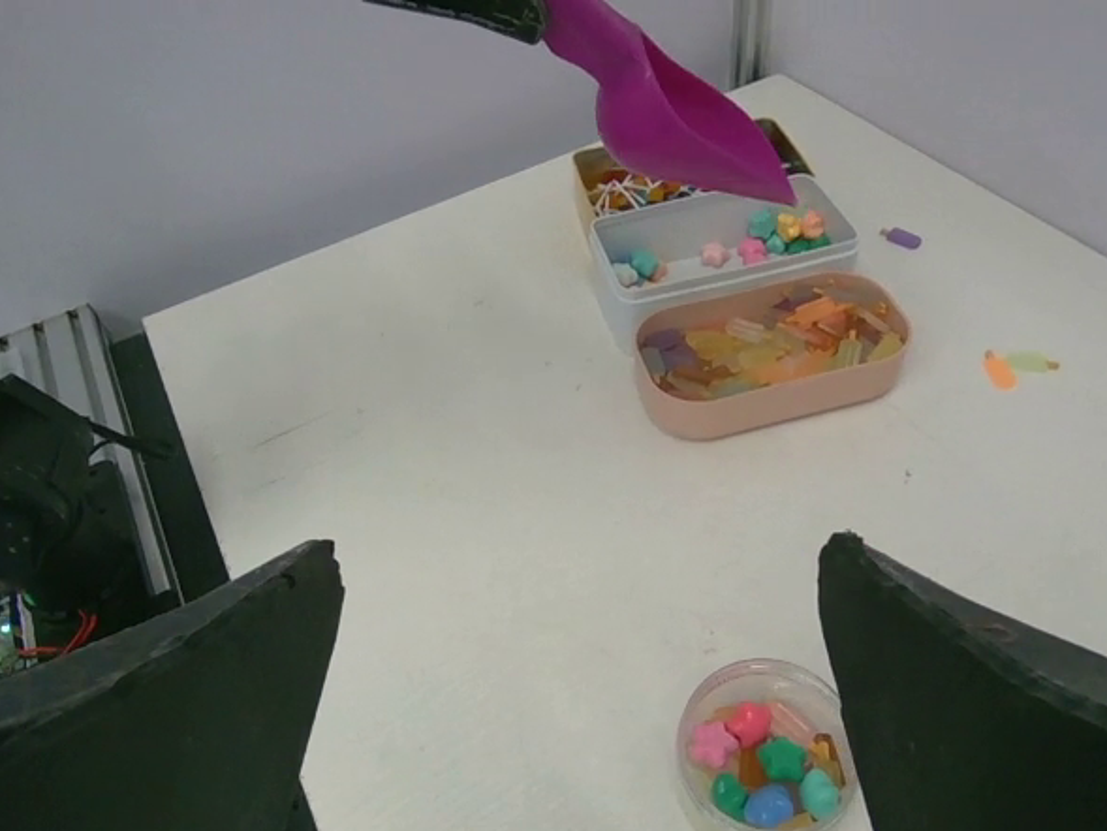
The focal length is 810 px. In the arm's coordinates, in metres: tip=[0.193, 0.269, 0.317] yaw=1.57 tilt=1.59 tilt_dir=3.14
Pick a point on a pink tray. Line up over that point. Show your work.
Pink tray: pixel (718, 418)
Going straight down, the gripper lands: below the image
Error right in the image ~ 0.069 m
Error up in the image ~ 0.289 m
Image right, in the arm's axes = (cos(yaw), sin(yaw)) = (cos(1.57), sin(1.57)) = (0.001, 1.000)
Image up, in the arm's axes = (-sin(yaw), cos(yaw)) = (-1.000, 0.001)
Move = error right * image right + error up * image up = 0.069 * (0.001, 1.000) + 0.289 * (-1.000, 0.001) = (-0.289, 0.069) m
Goal = tip + move = (0.193, 0.269) + (-0.289, 0.069) = (-0.096, 0.338) m
Distance to move = sqrt((-0.289)**2 + 0.069**2) = 0.297 m
Lined up already (within 0.02 m)? 0.297 >= 0.02, so no
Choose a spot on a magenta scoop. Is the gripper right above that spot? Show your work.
Magenta scoop: pixel (679, 132)
Going straight down, the gripper lands: below the image
Error right in the image ~ 0.039 m
Error up in the image ~ 0.248 m
Image right, in the arm's axes = (cos(yaw), sin(yaw)) = (cos(1.57), sin(1.57)) = (0.001, 1.000)
Image up, in the arm's axes = (-sin(yaw), cos(yaw)) = (-1.000, 0.001)
Move = error right * image right + error up * image up = 0.039 * (0.001, 1.000) + 0.248 * (-1.000, 0.001) = (-0.248, 0.039) m
Goal = tip + move = (0.193, 0.269) + (-0.248, 0.039) = (-0.055, 0.308) m
Distance to move = sqrt((-0.248)**2 + 0.039**2) = 0.251 m
Lined up (within 0.02 m)? 0.251 >= 0.02, so no
